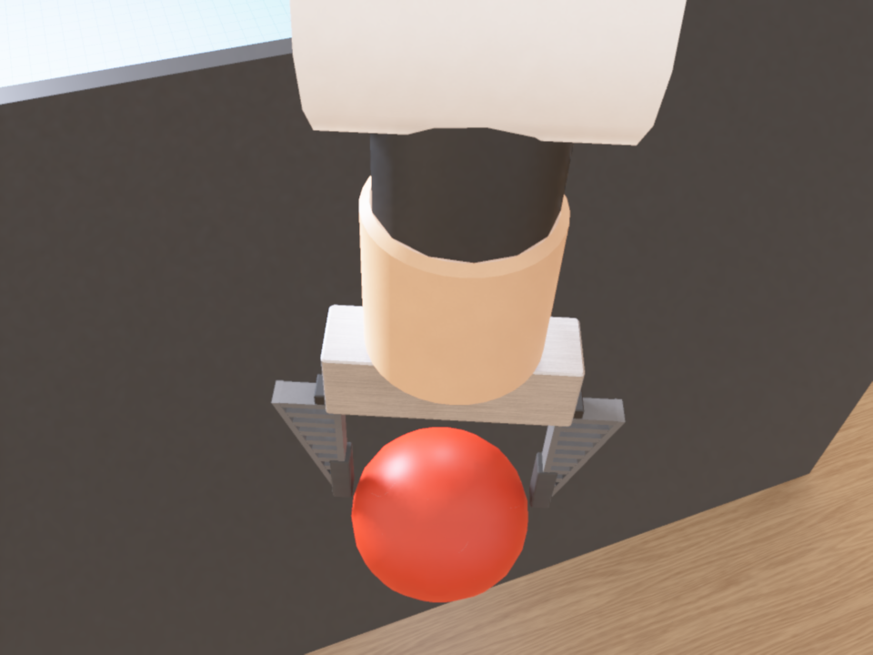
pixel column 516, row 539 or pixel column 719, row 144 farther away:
pixel column 719, row 144
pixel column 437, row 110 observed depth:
0.202 m
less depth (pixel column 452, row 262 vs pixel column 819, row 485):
pixel column 452, row 262
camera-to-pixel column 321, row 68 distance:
0.192 m
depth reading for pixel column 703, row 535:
1.523 m
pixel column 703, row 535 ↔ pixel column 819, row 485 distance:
0.265 m
